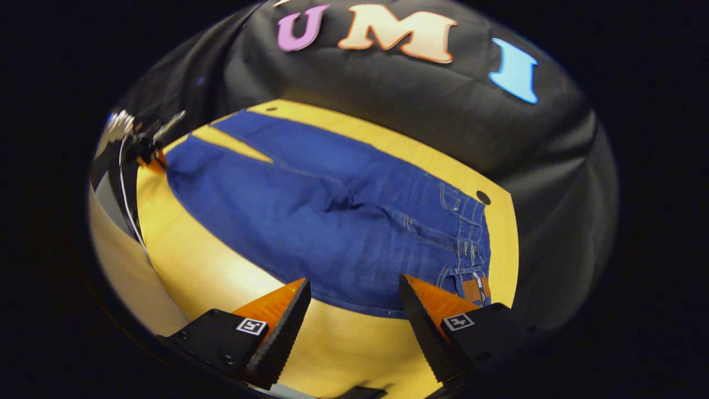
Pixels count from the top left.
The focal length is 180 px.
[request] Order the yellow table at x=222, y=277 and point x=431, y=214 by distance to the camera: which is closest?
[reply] the yellow table at x=222, y=277
